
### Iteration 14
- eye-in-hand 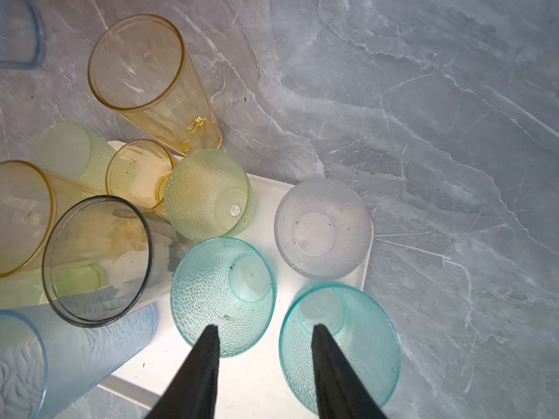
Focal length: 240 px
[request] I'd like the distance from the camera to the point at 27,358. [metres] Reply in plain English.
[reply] The depth is 0.202 meters.
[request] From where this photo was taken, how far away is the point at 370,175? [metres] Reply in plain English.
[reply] Its depth is about 0.296 meters.
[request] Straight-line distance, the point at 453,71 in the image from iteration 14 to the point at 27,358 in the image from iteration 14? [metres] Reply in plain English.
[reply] Close to 0.543 meters.
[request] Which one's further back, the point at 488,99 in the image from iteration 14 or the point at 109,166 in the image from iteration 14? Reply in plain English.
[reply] That's the point at 488,99 in the image from iteration 14.

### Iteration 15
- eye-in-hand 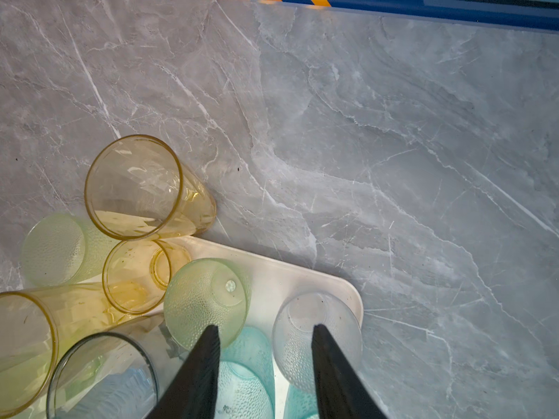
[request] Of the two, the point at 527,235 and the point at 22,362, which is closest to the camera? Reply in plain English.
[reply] The point at 22,362 is the nearer one.
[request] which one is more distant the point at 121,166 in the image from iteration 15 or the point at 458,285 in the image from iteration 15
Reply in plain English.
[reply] The point at 458,285 in the image from iteration 15 is more distant.
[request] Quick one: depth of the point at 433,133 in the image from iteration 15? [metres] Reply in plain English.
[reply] Maybe 0.331 meters.
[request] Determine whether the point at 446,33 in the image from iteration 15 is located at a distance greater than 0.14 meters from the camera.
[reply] yes
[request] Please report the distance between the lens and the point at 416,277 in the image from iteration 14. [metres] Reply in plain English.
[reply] It's 0.275 meters away.
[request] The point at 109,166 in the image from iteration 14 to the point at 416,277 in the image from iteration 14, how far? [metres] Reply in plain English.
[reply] Around 0.349 meters.
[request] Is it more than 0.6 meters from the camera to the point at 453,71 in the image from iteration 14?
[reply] no
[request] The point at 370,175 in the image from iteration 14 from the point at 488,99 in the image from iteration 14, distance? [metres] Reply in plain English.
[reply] I'd say 0.172 meters.
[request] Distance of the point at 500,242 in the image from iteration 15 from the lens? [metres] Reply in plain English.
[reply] Looks like 0.310 meters.
